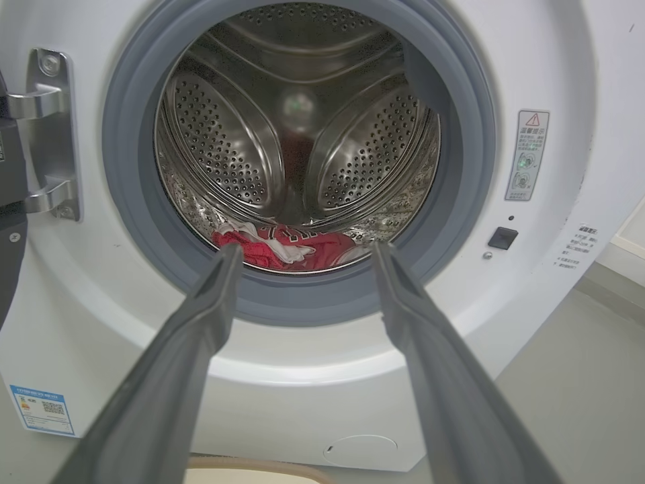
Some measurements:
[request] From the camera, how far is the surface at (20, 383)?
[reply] ~39.5 cm
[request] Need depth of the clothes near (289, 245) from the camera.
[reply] ~51.4 cm
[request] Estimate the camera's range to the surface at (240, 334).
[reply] ~39.1 cm
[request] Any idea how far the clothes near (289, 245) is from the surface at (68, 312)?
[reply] ~28.6 cm
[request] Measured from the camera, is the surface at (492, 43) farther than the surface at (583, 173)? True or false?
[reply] false
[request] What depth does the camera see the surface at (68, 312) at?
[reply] ~33.2 cm
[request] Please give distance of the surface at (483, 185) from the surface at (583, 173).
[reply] ~8.0 cm
